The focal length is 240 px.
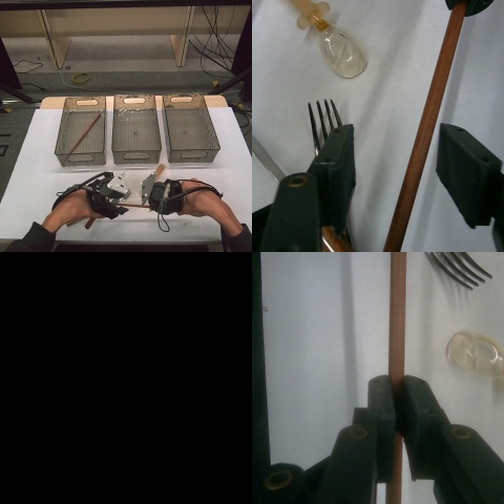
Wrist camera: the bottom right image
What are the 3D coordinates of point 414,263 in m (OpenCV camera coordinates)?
(0.025, -0.077, 0.159)

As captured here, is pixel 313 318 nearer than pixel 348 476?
No

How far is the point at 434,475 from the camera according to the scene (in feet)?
0.249

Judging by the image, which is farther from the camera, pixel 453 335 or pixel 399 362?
pixel 453 335

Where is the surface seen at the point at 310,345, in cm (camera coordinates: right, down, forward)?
(-4.4, -2.1, 15.2)

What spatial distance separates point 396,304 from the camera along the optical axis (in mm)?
92

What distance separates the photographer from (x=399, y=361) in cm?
9.5

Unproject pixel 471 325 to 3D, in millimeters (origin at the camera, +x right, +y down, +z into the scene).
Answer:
(65, -36, 166)

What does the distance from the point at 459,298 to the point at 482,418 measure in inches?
3.37

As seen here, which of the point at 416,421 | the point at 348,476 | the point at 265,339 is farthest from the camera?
the point at 265,339

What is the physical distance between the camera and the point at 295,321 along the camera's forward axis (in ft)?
0.492

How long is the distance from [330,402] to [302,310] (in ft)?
0.202

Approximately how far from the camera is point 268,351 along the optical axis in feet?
0.487

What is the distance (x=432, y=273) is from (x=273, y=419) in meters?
0.143

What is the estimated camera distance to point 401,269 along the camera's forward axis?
0.091m

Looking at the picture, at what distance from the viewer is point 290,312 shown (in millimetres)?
149

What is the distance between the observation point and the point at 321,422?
6.06 inches

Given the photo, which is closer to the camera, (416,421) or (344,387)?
(416,421)

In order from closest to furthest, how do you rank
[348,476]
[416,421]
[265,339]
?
[348,476] < [416,421] < [265,339]

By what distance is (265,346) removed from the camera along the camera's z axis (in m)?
0.148

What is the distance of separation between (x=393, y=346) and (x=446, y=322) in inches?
3.31

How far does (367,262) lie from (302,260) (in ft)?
0.135
